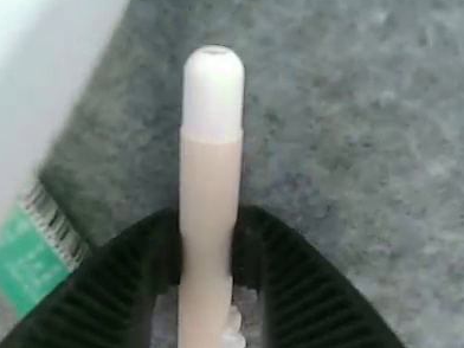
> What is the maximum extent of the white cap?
18 mm
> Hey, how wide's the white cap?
11 mm
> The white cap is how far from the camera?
101 mm
